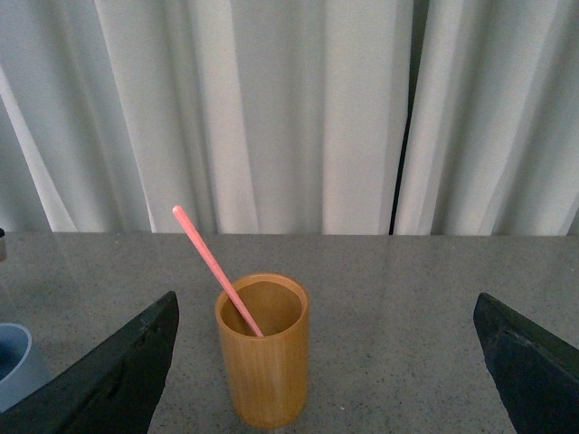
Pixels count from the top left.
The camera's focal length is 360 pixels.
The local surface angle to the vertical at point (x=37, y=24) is 2 deg.
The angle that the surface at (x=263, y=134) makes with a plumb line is 3 deg.
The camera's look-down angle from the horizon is 29 deg.
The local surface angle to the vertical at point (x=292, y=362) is 0 deg.
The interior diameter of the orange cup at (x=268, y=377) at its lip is 73 millimeters.
